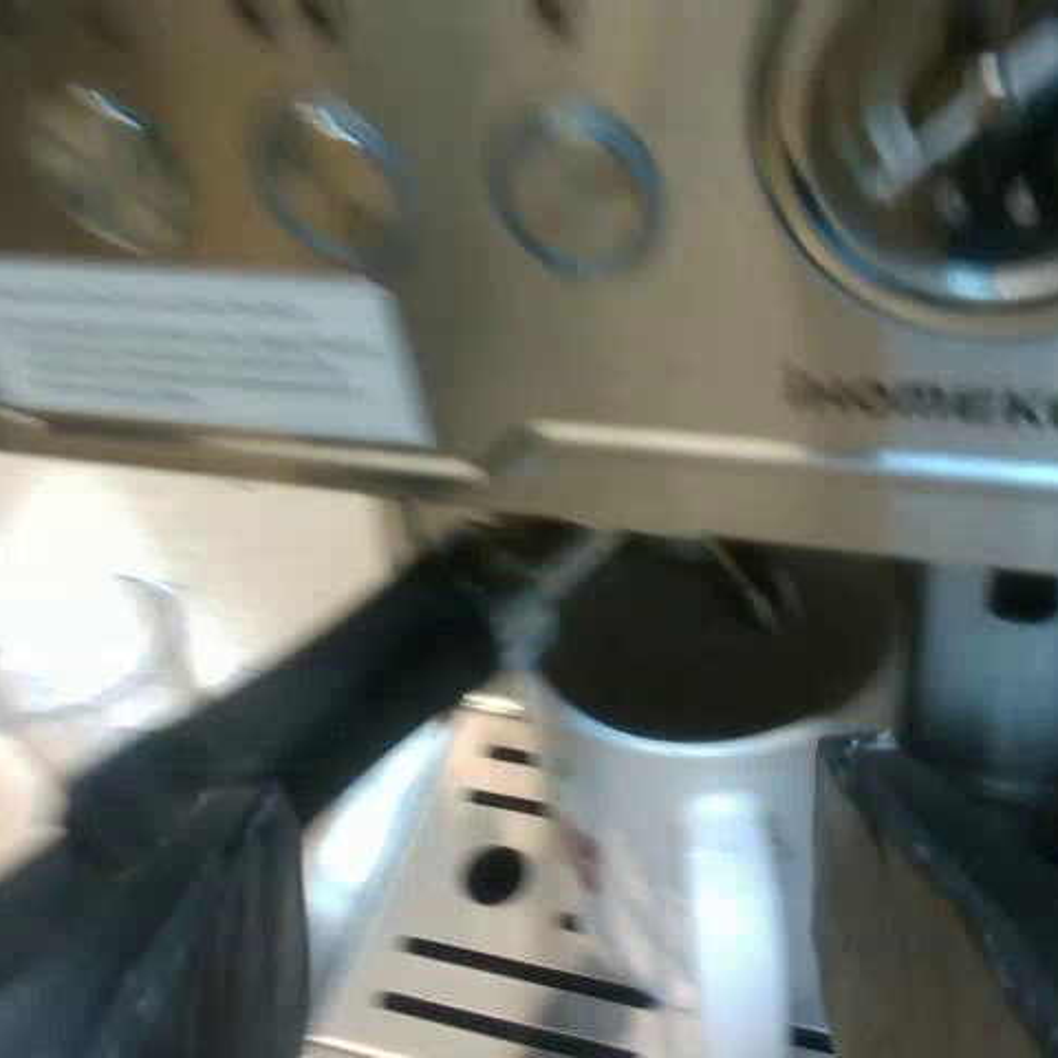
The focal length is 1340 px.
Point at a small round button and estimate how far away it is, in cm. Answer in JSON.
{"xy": [576, 181], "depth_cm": 15.3}
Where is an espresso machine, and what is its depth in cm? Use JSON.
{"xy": [849, 276], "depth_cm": 15.1}
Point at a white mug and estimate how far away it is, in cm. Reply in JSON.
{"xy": [684, 836], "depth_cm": 26.8}
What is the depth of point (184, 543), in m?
0.557
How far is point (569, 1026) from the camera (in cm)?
31.9
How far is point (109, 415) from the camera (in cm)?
20.3
